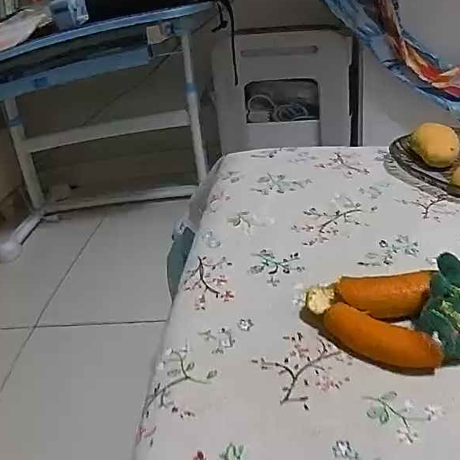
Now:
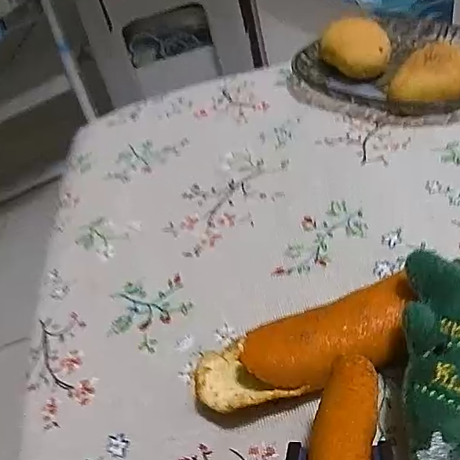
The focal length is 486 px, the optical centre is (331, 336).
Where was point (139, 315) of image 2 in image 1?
[269, 266]
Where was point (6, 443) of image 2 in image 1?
[60, 402]
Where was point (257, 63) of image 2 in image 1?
[355, 143]
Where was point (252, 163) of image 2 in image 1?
[352, 204]
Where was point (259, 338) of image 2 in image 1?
[348, 281]
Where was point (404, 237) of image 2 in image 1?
hidden
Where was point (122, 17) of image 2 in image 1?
[247, 75]
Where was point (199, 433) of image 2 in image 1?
[299, 327]
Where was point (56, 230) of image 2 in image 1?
[210, 211]
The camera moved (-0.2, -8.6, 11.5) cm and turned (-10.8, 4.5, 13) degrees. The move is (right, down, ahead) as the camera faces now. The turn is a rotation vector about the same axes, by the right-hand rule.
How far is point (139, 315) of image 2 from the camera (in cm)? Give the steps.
In image 1: (269, 266)
Lens distortion: too large to triangulate
Depth ≈ 19.8 cm
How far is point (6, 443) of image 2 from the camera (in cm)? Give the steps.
In image 1: (60, 402)
Lens distortion: too large to triangulate
Depth ≈ 66.7 cm
